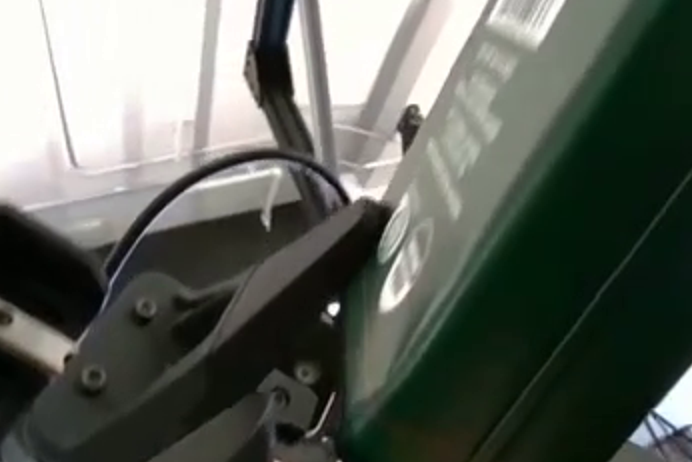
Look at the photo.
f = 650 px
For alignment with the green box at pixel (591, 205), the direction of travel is right.
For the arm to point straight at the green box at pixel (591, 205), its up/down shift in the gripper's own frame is 1.7 in up.
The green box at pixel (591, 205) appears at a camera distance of 2.4 in.
